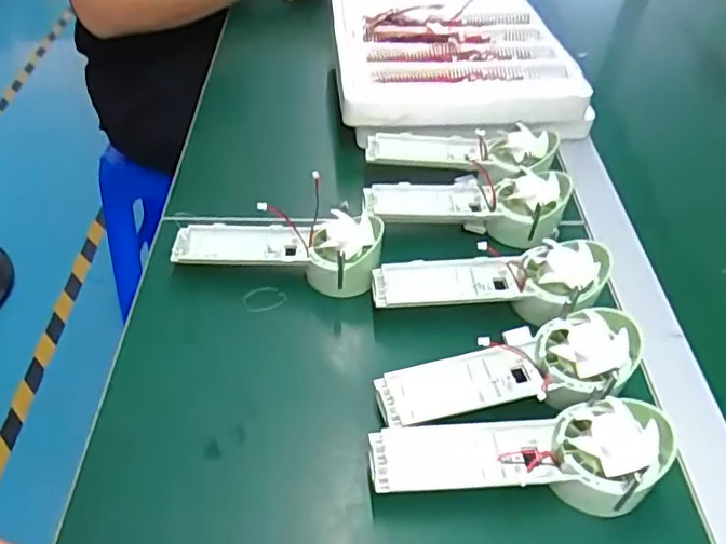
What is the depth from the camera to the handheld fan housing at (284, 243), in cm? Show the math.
Edge pixels: (171, 262), (380, 254)
Physical size parallel to the image plane ≈ 18.1 cm
Size in pixels = √((380 - 171)² + (262 - 254)²) = 209 px
Focal length ≈ 620 px
Depth = focal length · physical size / size in pixels = 620 · 18.1 / 209 = 53.7 cm
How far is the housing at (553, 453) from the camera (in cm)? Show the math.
Edge pixels: (368, 457), (676, 457)
Physical size parallel to the image plane ≈ 19.5 cm
Size in pixels = 676 - 368 = 308 px
Depth = focal length · physical size / size in pixels = 620 · 19.5 / 308 = 39.3 cm
